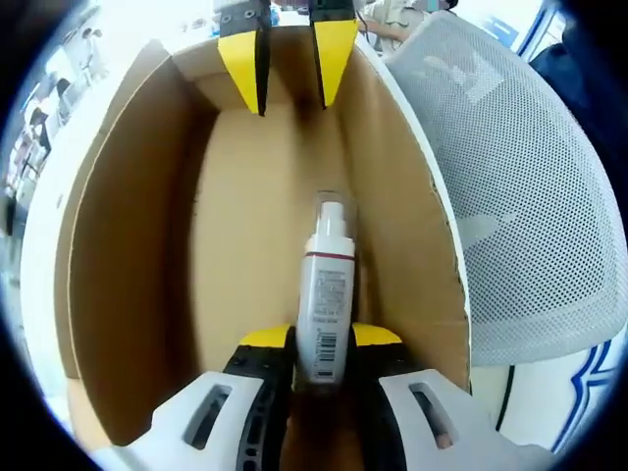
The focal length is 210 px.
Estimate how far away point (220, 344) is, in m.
0.111
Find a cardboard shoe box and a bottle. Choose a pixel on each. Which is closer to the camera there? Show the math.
Cardboard shoe box: pixel (190, 216), depth ≈ 13.7 cm
Bottle: pixel (324, 324), depth ≈ 9.7 cm
Depths: 9.7 < 13.7
Closer: bottle
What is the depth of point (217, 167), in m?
0.152
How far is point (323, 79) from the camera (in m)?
0.076
